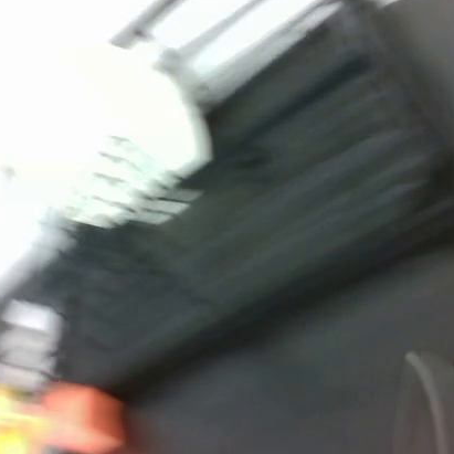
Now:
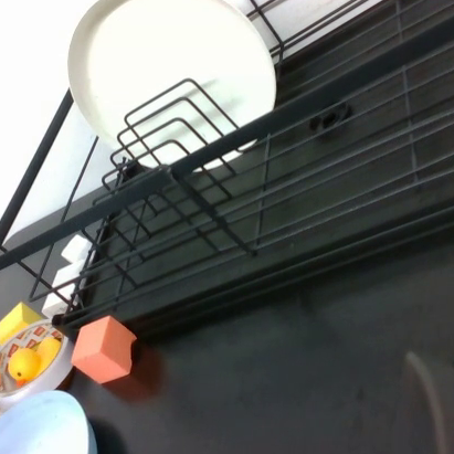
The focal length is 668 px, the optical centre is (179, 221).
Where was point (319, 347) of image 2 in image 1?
[286, 386]
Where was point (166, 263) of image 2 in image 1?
[135, 325]
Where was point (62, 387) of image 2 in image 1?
out of view
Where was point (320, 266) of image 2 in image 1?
[275, 307]
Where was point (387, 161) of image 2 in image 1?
[317, 199]
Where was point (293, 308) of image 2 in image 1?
[257, 352]
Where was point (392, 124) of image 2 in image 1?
[316, 163]
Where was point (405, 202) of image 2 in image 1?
[339, 235]
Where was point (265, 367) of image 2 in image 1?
[241, 413]
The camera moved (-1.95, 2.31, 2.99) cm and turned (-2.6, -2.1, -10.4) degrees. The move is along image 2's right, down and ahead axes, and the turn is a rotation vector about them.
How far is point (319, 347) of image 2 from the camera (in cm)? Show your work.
Same point in image 1: (286, 386)
Lens distortion: small
With the camera's turn undone = (286, 386) rotated by (2.6, 2.1, 10.4) degrees = (281, 374)
Disparity in x = 281 − 319 = -38 px
Pixels from centre = 281 − 179 = 102 px
Depth = (focal length × move right − pixels from centre × move ahead) / disparity = (668 × (-1.95) − 102 × 2.99) / (-38) = (-1302.6 − 304.98) / (-38) = -1607.58 / (-38) = 42.3 cm
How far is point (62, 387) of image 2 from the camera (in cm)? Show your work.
Same point in image 1: out of view, so can't triangulate
Depth ≈ 59.2 cm
